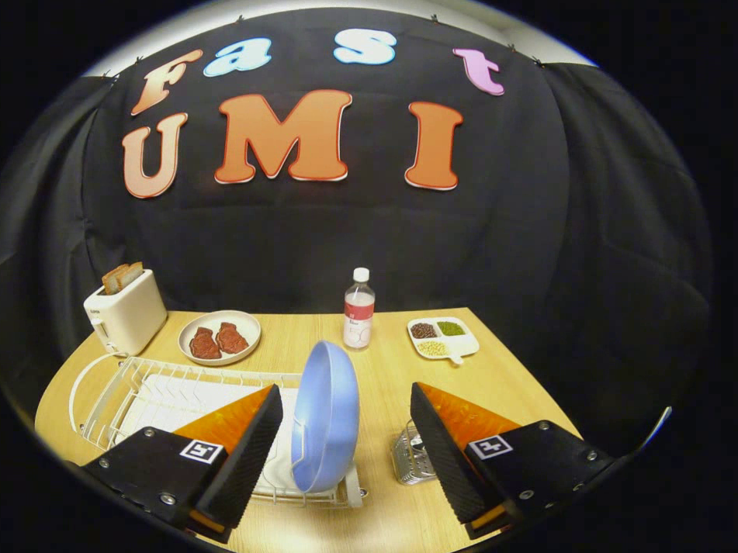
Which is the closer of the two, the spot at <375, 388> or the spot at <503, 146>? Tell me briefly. The spot at <375, 388> is closer to the camera.
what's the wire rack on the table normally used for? drying dishes
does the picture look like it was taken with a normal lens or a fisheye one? fisheye, with curved dark edges
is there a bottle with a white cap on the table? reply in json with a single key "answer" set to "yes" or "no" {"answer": "yes"}
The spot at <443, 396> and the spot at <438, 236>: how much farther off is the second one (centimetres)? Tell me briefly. The spot at <438, 236> is 55.2 centimetres farther back.
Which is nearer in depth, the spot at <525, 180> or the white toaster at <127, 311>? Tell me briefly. That's the white toaster at <127, 311>.
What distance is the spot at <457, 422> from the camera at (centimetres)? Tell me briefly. The camera is 9.2 centimetres from the spot at <457, 422>.
